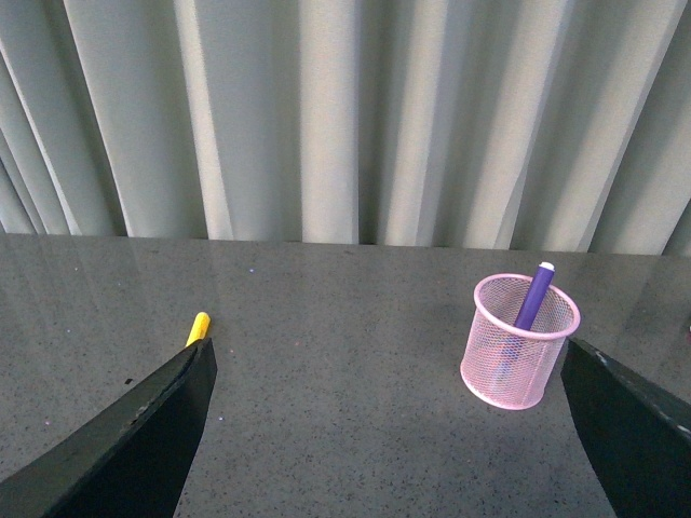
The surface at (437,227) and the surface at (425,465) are 41.7 centimeters apart.
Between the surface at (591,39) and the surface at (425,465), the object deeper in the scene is the surface at (591,39).
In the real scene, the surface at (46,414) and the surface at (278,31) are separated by 49.1 centimeters, point to point.
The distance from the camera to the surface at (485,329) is 38.1 centimeters.
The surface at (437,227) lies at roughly 69.2 centimeters from the camera.
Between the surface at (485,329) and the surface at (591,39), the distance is 42.6 centimeters.
